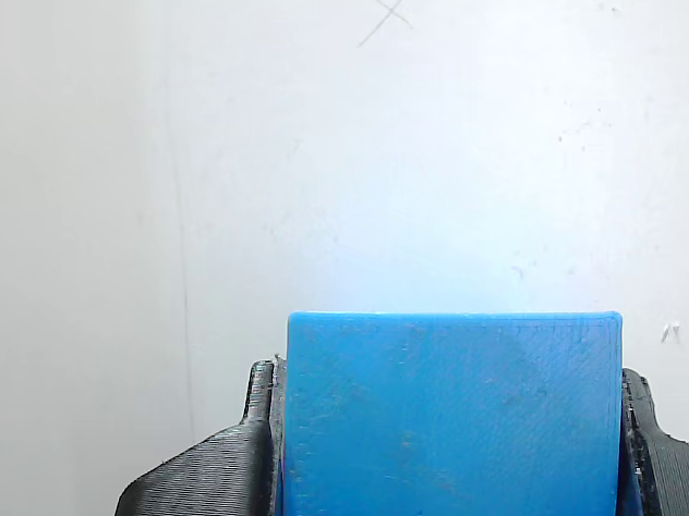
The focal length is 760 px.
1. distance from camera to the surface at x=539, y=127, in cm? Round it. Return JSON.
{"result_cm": 17}
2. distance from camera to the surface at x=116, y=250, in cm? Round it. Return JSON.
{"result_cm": 17}
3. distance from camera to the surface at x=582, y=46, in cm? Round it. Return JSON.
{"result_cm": 17}
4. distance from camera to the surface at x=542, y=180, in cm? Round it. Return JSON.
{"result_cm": 17}
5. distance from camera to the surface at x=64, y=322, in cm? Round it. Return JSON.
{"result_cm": 17}
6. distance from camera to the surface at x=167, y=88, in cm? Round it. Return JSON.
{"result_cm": 18}
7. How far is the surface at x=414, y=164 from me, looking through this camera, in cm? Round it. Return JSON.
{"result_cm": 17}
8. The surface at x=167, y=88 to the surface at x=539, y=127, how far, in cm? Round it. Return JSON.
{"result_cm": 9}
